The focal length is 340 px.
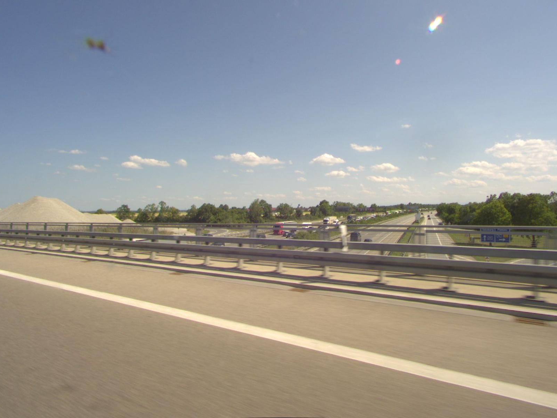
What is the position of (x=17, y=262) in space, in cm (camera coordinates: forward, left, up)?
(1179, 895, -177)

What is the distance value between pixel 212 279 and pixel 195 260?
281 centimetres

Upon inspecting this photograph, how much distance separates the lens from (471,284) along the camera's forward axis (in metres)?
6.88

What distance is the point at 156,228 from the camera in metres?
13.2

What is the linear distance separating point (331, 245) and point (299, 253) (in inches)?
30.6

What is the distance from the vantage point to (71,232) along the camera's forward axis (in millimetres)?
15028

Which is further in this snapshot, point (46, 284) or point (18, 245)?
point (18, 245)

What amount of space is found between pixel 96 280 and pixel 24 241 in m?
15.7

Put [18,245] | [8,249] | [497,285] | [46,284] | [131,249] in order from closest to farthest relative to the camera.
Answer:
[497,285], [46,284], [131,249], [8,249], [18,245]

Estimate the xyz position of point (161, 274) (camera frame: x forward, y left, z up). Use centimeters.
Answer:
(923, 317, -171)

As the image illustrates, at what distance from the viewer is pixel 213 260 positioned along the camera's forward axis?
10.9 meters

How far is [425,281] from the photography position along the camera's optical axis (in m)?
7.19

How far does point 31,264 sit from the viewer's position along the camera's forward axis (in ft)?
37.3

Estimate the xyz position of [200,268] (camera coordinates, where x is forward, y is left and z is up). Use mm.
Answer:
(9706, 2215, -1620)

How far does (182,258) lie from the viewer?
1152 centimetres

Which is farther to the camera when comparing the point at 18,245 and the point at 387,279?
the point at 18,245

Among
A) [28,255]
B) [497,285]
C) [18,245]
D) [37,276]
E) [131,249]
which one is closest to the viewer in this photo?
[497,285]

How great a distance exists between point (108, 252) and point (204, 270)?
258 inches

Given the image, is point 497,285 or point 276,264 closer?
point 497,285

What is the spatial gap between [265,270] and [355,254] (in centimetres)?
237

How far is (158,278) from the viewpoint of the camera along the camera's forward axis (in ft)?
28.3

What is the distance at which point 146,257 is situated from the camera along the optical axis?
12.2 metres

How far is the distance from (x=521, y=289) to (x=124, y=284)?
826 cm
